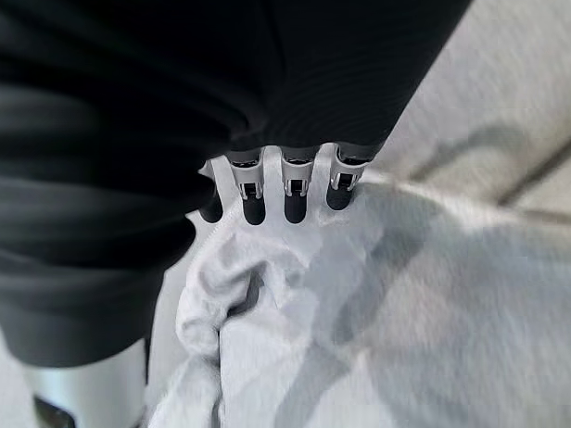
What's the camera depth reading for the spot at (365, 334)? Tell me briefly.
The spot at (365, 334) sits about 184 mm away.
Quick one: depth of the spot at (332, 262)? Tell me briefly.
About 208 mm from the camera.
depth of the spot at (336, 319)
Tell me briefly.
That's 195 mm.
